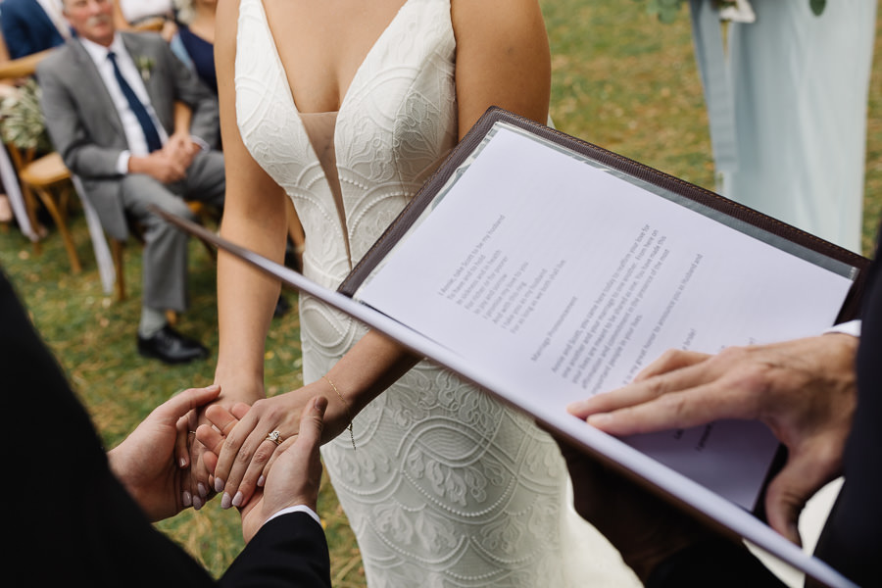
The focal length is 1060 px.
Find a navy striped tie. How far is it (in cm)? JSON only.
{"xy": [137, 108], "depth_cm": 327.3}
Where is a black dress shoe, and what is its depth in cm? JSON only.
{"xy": [171, 347], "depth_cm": 315.5}
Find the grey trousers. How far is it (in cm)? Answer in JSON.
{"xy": [164, 233], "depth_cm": 320.6}
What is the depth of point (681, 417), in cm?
123.2
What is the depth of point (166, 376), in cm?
308.4
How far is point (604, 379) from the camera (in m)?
1.265
